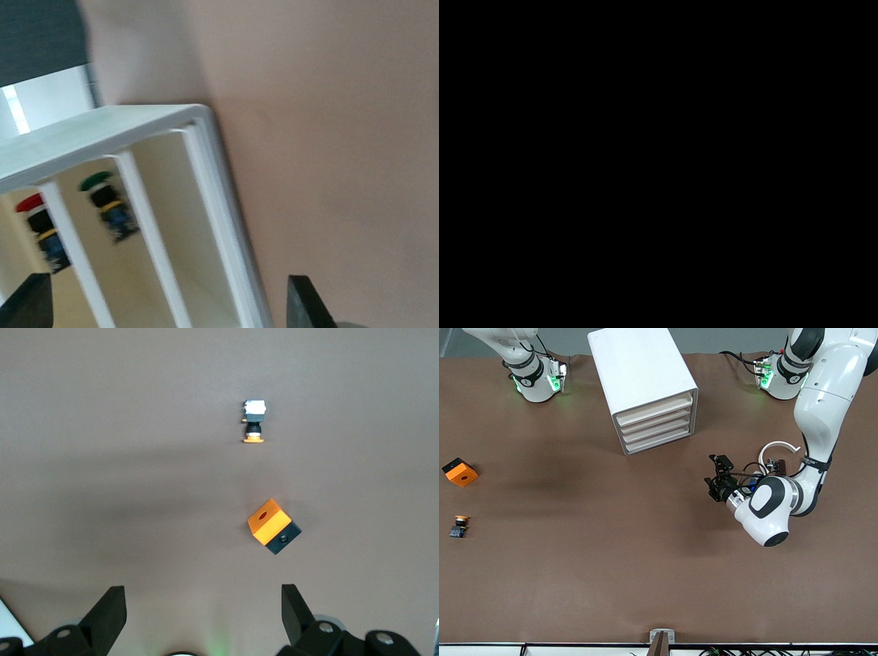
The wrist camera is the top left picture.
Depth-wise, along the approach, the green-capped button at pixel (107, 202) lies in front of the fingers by 270mm.
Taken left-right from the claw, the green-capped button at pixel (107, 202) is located 85mm left.
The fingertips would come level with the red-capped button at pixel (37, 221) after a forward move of 214mm.
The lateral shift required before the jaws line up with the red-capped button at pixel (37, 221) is 140mm left.
